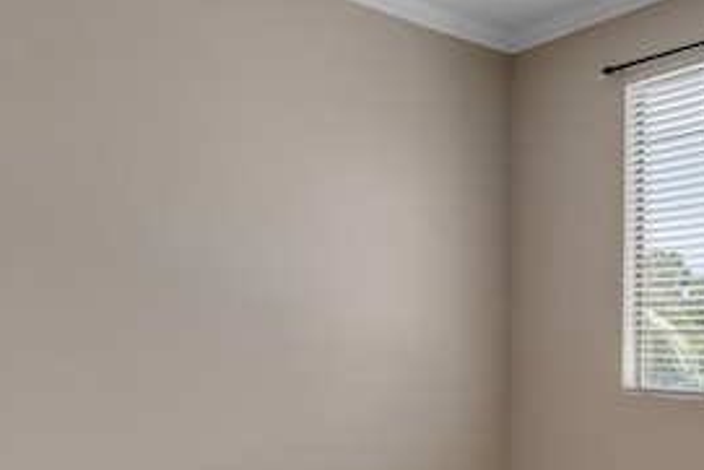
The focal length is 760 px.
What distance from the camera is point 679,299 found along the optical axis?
318 cm

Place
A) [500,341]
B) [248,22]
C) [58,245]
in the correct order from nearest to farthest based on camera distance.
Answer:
[58,245], [248,22], [500,341]

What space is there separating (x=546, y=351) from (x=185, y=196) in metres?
1.89

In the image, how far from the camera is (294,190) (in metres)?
3.32

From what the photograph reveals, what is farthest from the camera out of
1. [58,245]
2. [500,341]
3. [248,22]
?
[500,341]

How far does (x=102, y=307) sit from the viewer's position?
112 inches

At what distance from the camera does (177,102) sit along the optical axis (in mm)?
3076

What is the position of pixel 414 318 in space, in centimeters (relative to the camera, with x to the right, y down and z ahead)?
(31, 41, 361)

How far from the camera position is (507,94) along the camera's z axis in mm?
4098

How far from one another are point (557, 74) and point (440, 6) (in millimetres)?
664

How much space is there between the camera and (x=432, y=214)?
3.73 metres

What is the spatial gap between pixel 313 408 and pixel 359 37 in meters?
1.66

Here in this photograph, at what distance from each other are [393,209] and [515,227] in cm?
78

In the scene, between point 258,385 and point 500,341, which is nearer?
point 258,385

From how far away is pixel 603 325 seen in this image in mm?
3457

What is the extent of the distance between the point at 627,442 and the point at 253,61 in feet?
7.58

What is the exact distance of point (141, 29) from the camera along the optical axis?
9.94ft

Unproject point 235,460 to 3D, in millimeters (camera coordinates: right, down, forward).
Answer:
(-452, 911, 3033)

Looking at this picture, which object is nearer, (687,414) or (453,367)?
(687,414)

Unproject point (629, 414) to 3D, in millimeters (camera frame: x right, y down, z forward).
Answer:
(1283, 824, 3267)

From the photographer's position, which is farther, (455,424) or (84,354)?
(455,424)

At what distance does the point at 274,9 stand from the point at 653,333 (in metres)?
2.14

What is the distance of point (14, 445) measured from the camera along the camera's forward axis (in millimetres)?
2629
